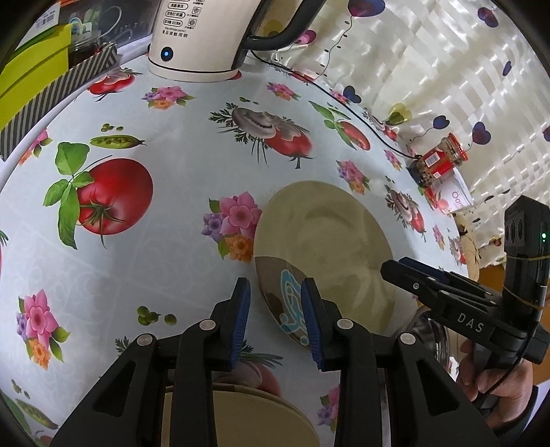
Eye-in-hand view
(1) Where along the depth axis is the spot at pixel (336, 170), counting from the camera?
Solution: approximately 9.4in
(2) Estimate the distance from the camera to the spot at pixel (409, 291).
Solution: approximately 5.5in
(3) What's the range from the camera to the spot at pixel (130, 92)?
Solution: approximately 6.3in
(4) Measure how far the spot at pixel (355, 225) and the spot at pixel (409, 291) are from each other.
Solution: approximately 3.2in
(5) Along the viewing direction, how far away is the spot at pixel (111, 154)?
Solution: approximately 5.1in
(6) What is the depth value of the spot at pixel (220, 110)?
Solution: approximately 7.9in
(7) From where the camera stands, is the spot at pixel (385, 157) or the spot at pixel (355, 225) closer?
Solution: the spot at pixel (355, 225)
